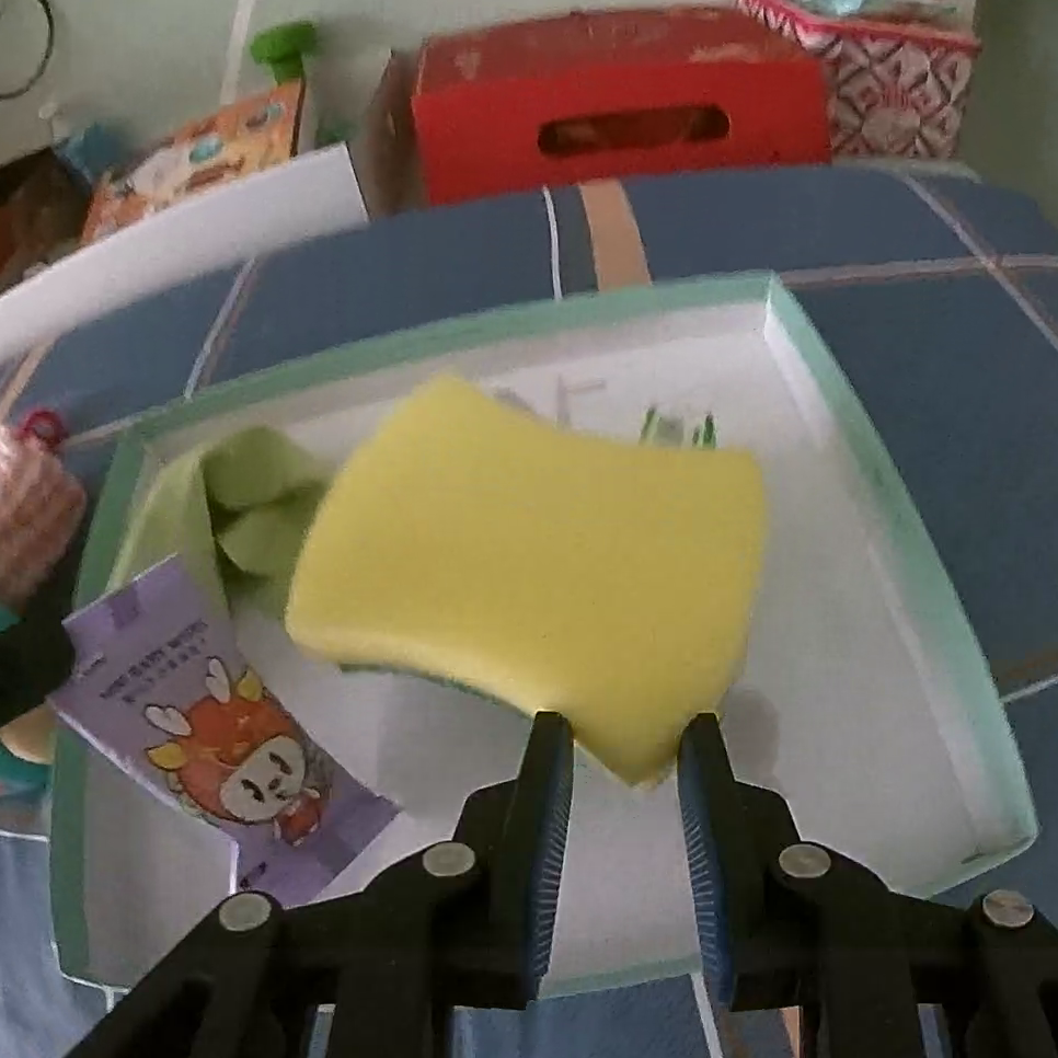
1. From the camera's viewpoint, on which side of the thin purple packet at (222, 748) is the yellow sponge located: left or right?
right
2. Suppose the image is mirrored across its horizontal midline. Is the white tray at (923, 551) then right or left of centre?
right
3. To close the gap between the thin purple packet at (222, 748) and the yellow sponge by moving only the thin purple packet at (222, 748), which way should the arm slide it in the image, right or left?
right
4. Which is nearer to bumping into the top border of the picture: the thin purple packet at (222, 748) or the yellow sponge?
the yellow sponge
